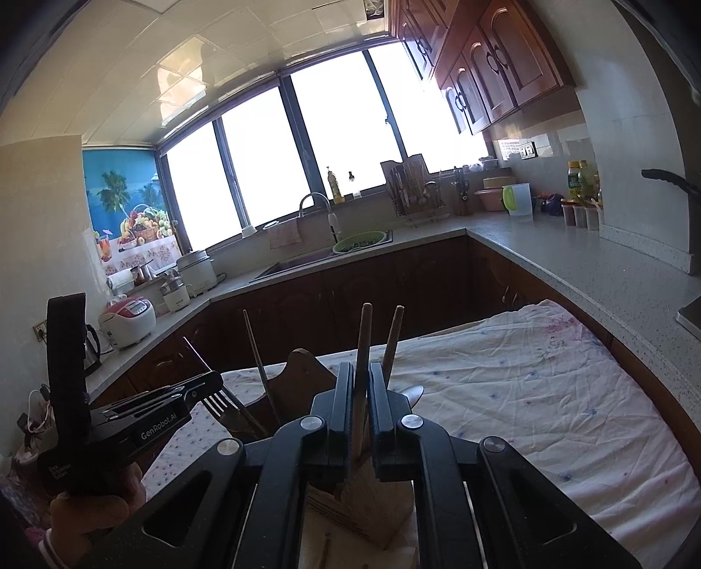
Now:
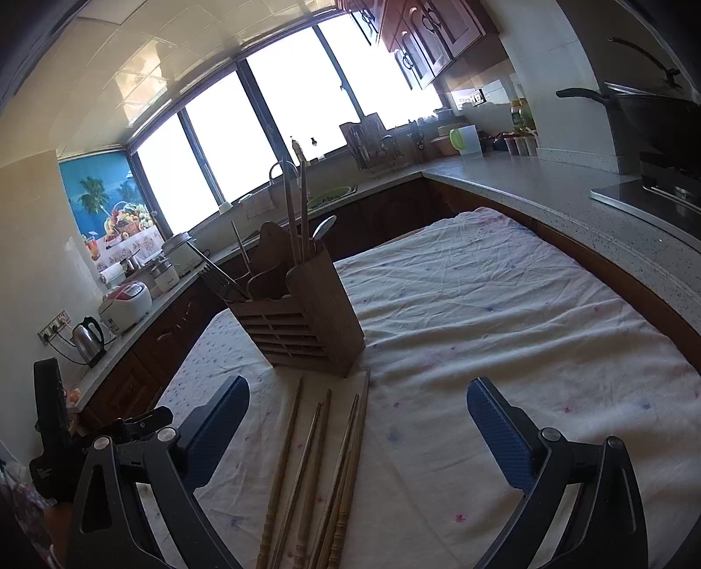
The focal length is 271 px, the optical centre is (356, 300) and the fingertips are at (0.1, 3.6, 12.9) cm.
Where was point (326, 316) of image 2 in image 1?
[380, 506]
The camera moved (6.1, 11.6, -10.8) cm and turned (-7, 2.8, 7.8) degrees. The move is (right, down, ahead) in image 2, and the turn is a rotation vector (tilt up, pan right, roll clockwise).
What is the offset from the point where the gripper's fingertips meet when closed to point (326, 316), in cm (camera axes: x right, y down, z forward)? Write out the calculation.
Same point in image 1: (380, 506)
Lens distortion: too large to triangulate
Depth ~ 28.6 cm
Right of the camera = (x - centre x) * depth / focal length = (326 - 356) * 28.6 / 271 = -3.2 cm
Down from the camera = (y - centre y) * depth / focal length = (316 - 300) * 28.6 / 271 = 1.7 cm
From the fingertips = (right, down, depth) - fingertips = (-3.2, 1.7, 28.6) - (0.1, 3.6, 12.9) = (-3.3, -1.9, 15.7) cm
If I closed now, would that point be between the fingertips? no
